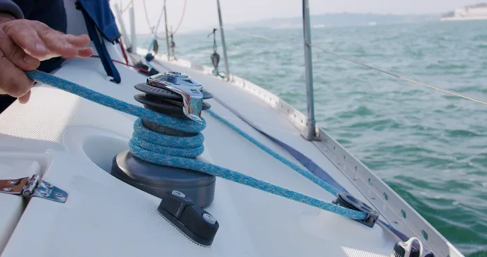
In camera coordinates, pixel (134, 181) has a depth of 100.2 centimeters.
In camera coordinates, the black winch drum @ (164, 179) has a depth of 100.3 centimeters.
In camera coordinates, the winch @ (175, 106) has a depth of 98.6 centimeters.
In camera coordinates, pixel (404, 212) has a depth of 131.3 centimeters.
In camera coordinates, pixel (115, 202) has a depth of 93.0 centimeters.
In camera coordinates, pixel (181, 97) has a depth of 97.7 centimeters.
